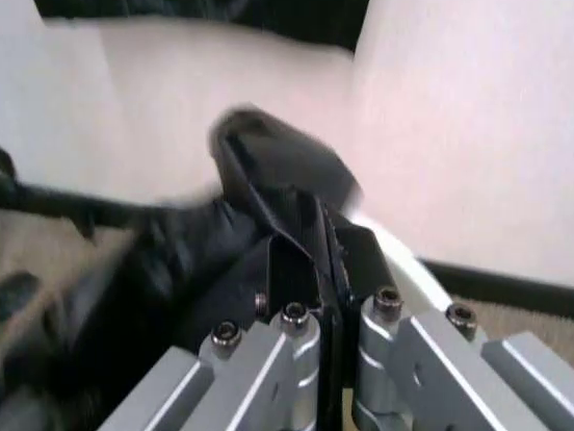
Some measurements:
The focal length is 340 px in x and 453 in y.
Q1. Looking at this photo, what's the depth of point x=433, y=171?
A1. Maybe 0.45 meters.

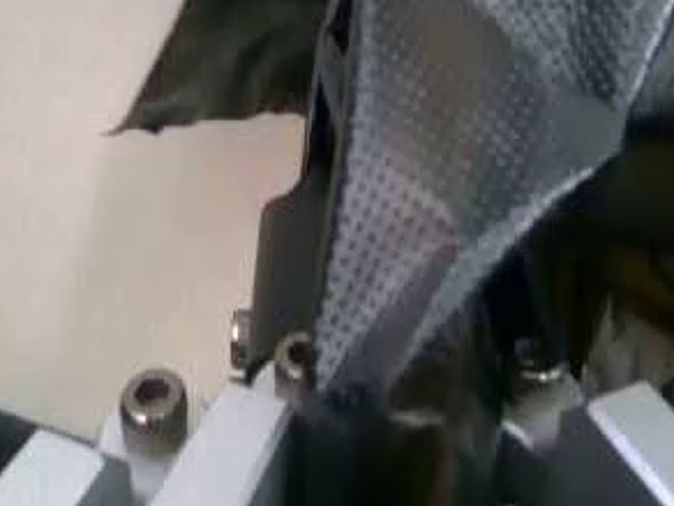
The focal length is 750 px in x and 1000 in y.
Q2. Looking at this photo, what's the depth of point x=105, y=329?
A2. Maybe 0.44 meters.

